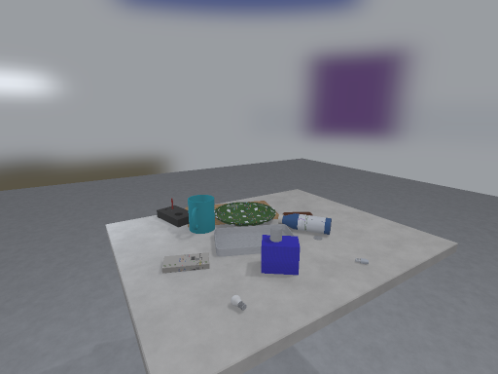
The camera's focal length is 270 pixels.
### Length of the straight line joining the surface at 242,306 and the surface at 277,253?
about 14.8 cm

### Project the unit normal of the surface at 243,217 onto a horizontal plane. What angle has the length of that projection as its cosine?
about 84 degrees

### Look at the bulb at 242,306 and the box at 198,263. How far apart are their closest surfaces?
about 13.0 cm

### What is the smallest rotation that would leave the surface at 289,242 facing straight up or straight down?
about 1 degree

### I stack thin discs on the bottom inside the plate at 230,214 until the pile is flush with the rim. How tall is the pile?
about 2.3 cm

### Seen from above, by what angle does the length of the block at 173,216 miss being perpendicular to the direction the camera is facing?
about 43 degrees

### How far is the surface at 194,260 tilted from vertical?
about 88 degrees

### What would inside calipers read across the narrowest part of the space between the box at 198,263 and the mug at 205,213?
about 11.4 cm

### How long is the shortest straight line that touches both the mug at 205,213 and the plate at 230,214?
about 1.0 cm

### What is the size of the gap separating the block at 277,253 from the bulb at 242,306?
about 10.7 cm

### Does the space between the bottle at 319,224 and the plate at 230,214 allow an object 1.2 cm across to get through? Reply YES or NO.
YES

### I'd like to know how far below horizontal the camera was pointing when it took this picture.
about 15 degrees

